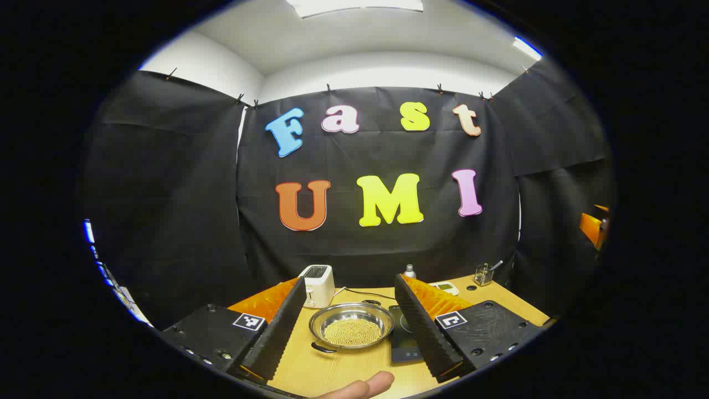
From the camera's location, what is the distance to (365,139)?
984mm

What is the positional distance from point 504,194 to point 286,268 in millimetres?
1460

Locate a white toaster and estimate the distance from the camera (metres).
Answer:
(317, 285), 0.590 metres

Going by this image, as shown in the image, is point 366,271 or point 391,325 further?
point 366,271

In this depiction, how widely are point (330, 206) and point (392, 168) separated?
0.425 metres

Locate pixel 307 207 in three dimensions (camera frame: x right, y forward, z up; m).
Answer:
(-0.252, 0.941, -0.026)

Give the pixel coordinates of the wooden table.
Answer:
(326,371)

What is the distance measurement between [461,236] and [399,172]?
56.3 centimetres

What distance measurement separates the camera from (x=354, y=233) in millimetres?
935

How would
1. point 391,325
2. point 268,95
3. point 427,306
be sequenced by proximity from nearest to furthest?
1. point 427,306
2. point 391,325
3. point 268,95

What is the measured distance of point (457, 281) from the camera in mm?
694

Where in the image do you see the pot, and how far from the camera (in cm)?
[352, 328], 46.0 cm

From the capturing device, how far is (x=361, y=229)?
0.936 meters

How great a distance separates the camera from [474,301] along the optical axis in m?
0.482

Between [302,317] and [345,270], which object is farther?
[345,270]

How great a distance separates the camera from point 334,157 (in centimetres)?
97.4

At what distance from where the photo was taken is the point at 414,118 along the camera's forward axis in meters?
0.999

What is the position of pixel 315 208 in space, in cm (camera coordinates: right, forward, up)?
(-20.8, 94.1, -3.3)

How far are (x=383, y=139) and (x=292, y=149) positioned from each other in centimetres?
54.7

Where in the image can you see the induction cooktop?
[402, 337]

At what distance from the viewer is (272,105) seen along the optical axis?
101.3cm
